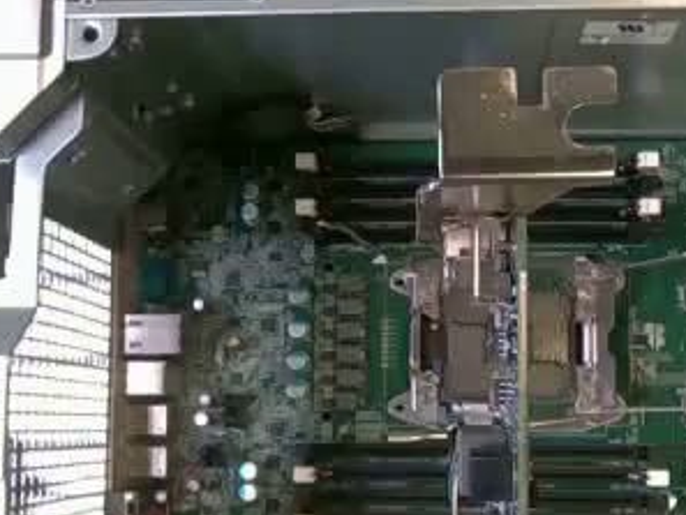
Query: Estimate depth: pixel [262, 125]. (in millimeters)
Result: 400
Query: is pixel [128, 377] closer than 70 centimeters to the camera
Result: Yes
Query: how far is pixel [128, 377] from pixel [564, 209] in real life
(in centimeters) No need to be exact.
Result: 20
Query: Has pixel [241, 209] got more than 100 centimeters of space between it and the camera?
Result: No
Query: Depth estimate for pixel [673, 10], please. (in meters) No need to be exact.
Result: 0.26
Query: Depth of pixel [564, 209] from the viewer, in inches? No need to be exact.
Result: 16
